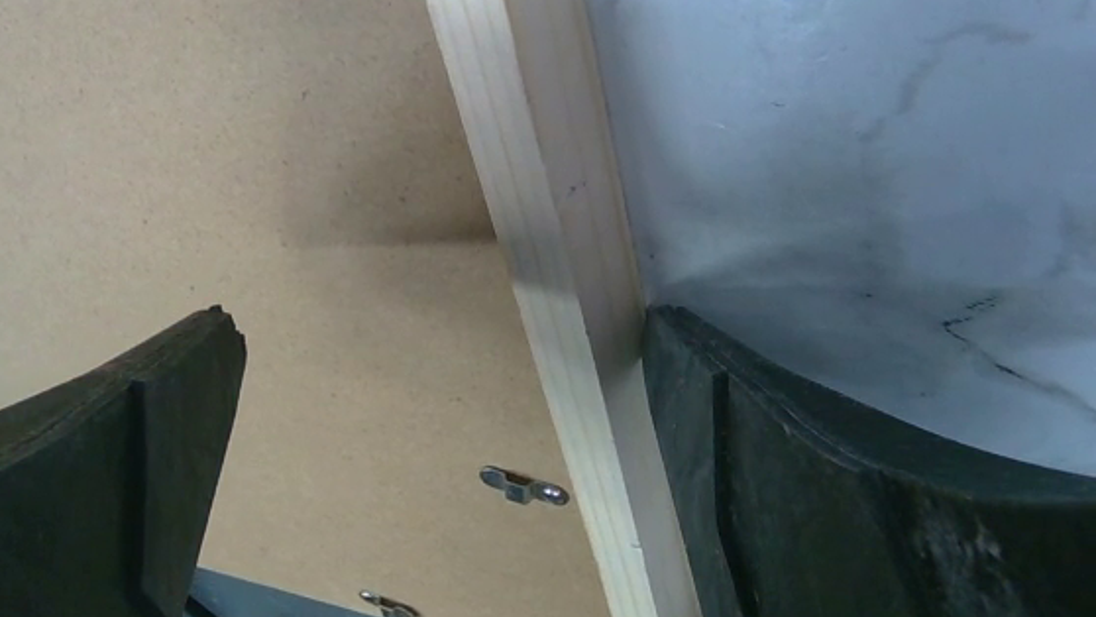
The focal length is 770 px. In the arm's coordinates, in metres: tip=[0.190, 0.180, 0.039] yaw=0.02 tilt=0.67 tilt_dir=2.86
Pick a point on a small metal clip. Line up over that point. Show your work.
Small metal clip: pixel (517, 488)
Where the gripper would land: (486, 281)
Error right in the picture ≈ 0.010 m
Error up in the picture ≈ -0.066 m
Picture right, in the arm's axes = (cos(yaw), sin(yaw)) = (cos(0.02), sin(0.02)) = (1.000, 0.020)
Picture up, in the arm's axes = (-sin(yaw), cos(yaw)) = (-0.020, 1.000)
Move = error right · picture right + error up · picture up = 0.010 · (1.000, 0.020) + (-0.066) · (-0.020, 1.000) = (0.011, -0.066) m
Goal = tip + move = (0.190, 0.180) + (0.011, -0.066) = (0.201, 0.114) m
Distance to move = √(0.011² + (-0.066)²) = 0.067 m
Lined up before the move (within 0.02 m)? 0.067 ≥ 0.02, so no
